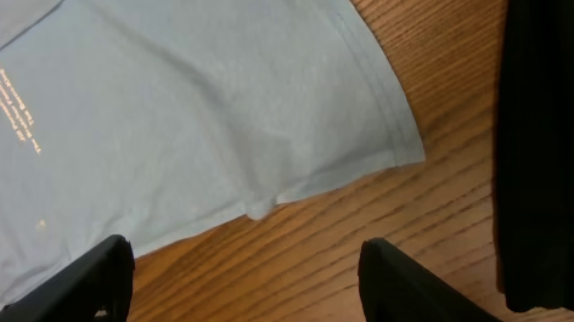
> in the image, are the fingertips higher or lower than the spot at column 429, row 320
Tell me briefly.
In the image, the fingertips appear higher than the spot at column 429, row 320.
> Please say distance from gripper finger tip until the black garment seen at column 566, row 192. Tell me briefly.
7.4 inches.
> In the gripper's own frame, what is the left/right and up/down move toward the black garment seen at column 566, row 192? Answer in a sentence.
The gripper should go 6.3 inches to the right and 1.8 inches down.
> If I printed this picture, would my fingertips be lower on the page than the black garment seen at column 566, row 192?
Yes.
